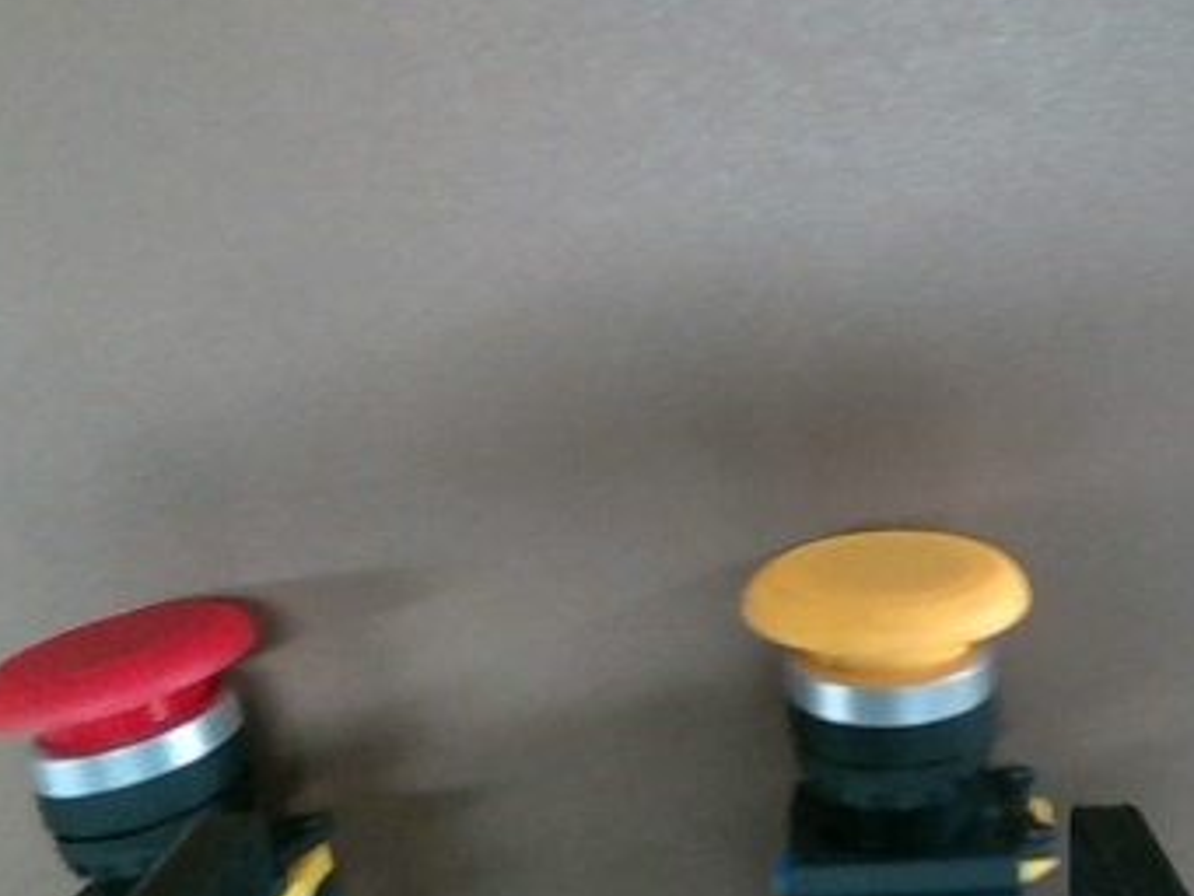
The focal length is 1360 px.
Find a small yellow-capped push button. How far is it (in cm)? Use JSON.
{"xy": [887, 607], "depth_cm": 18.0}
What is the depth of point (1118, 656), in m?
0.21
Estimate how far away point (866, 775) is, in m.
0.18
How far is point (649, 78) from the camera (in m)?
0.20
